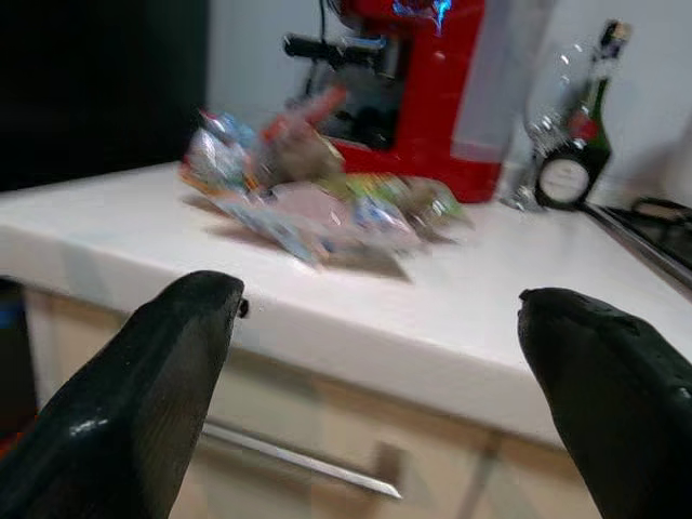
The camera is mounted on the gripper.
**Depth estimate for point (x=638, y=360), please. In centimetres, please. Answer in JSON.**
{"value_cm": 6.6}

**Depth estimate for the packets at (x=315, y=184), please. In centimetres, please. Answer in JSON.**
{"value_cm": 27.7}

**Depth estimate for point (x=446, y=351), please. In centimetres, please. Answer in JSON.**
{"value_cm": 20.4}

